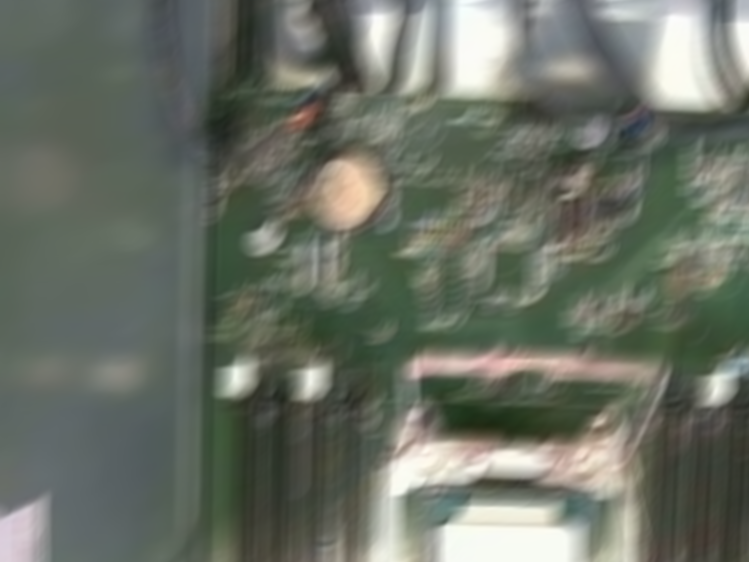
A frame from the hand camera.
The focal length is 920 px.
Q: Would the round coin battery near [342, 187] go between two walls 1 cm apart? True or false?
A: False
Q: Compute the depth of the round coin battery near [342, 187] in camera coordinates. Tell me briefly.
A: That's 26.3 cm.
